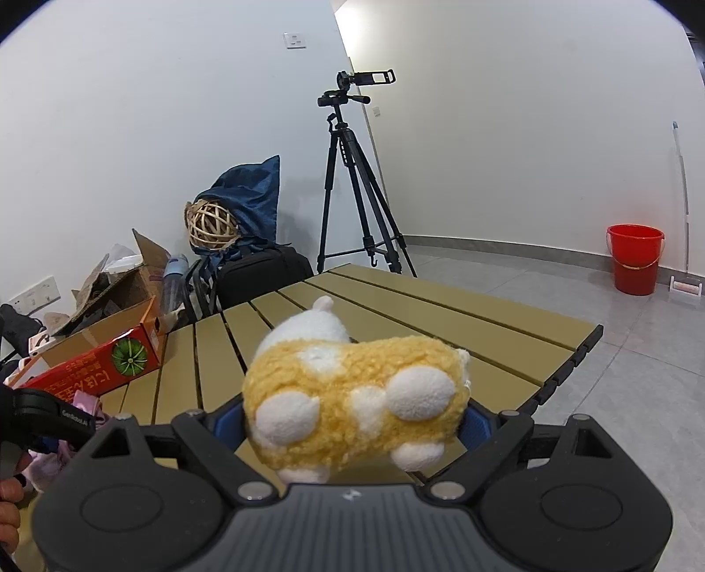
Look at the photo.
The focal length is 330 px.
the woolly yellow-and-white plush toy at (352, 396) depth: 0.10 m
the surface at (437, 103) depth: 2.01 m
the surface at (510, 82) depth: 1.46 m
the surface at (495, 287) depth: 1.65 m
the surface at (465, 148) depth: 2.02 m
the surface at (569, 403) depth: 0.76 m
